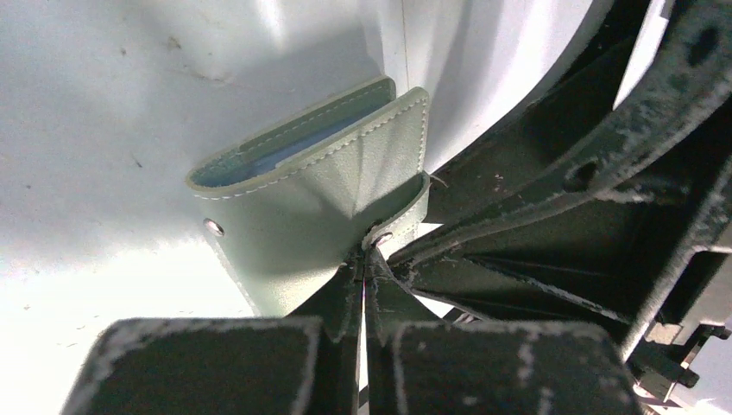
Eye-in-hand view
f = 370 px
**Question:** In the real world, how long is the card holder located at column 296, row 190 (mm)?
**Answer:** Approx. 80 millimeters

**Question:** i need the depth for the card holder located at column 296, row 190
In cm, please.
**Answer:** Approx. 10.9 centimeters

